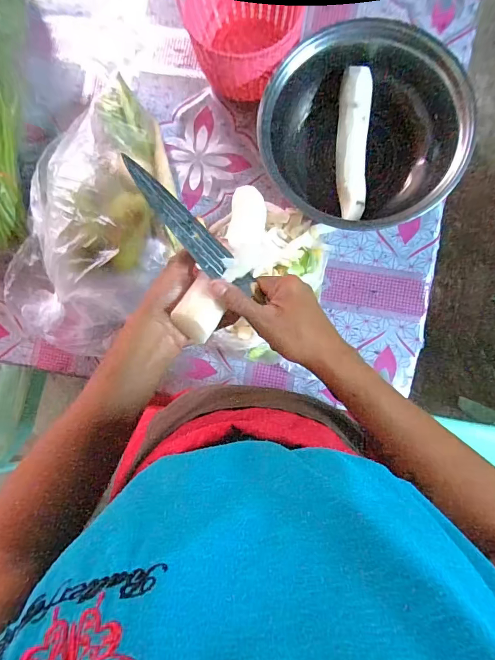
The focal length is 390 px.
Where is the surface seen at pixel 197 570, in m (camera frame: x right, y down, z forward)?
(-0.022, 0.105, 0.170)

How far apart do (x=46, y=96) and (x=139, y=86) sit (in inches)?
6.16

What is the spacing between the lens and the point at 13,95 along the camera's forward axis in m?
0.585

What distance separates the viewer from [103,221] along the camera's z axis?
52.9cm

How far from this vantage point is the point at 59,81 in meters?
0.648

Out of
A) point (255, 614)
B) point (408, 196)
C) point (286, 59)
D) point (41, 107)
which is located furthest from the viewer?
point (41, 107)

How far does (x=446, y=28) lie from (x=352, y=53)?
0.160 metres

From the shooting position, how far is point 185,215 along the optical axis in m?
0.360

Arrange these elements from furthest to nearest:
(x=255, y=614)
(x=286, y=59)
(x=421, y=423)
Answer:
1. (x=286, y=59)
2. (x=421, y=423)
3. (x=255, y=614)

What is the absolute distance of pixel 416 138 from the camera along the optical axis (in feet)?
1.922

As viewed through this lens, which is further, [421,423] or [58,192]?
[58,192]

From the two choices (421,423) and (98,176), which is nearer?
(421,423)

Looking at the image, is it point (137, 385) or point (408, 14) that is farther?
point (408, 14)

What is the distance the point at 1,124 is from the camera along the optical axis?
1.876 ft

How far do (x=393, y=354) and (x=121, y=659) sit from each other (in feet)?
1.753

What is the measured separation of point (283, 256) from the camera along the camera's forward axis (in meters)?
0.565

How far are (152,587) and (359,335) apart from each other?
19.48 inches

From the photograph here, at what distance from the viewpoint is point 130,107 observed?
592mm

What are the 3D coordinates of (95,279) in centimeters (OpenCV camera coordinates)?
(-21.2, -7.1, 54.4)

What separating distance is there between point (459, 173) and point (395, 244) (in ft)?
0.417

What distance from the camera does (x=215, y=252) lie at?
1.218 feet

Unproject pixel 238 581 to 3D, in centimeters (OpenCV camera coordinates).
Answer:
(-0.4, 10.9, 17.0)
